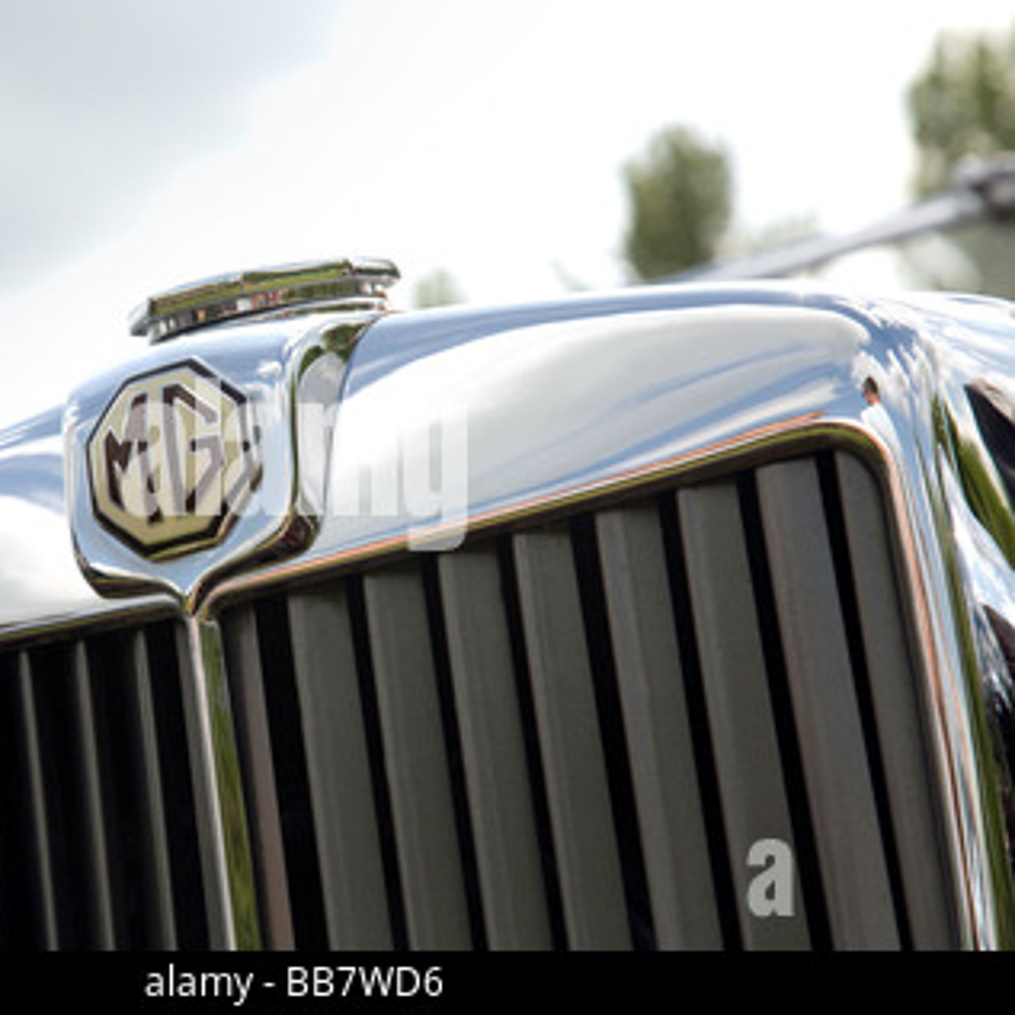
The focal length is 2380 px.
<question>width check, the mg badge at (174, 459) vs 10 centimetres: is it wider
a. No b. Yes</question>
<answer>a</answer>
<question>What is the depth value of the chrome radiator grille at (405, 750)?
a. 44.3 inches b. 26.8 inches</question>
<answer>b</answer>
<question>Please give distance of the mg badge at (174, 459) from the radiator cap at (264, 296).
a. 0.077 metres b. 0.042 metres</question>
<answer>a</answer>
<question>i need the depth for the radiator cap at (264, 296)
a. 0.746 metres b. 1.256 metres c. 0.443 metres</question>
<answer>a</answer>
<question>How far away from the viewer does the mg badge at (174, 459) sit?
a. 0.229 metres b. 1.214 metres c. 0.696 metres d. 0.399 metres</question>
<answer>c</answer>
